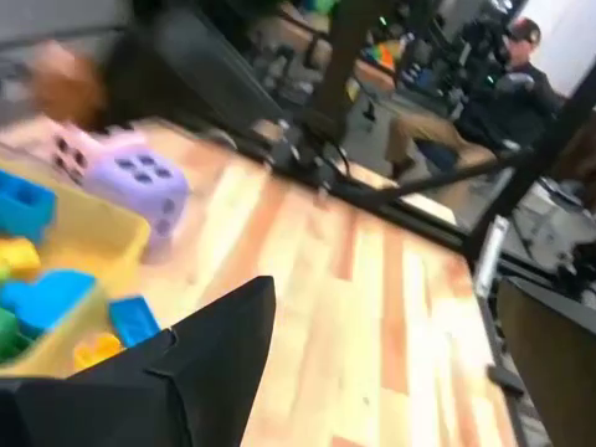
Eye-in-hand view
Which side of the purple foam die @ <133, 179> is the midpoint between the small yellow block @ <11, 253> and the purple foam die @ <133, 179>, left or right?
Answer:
left
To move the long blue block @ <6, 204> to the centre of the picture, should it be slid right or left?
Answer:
right
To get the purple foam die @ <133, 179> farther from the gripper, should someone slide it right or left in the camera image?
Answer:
left
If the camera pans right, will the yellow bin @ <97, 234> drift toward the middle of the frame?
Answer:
no
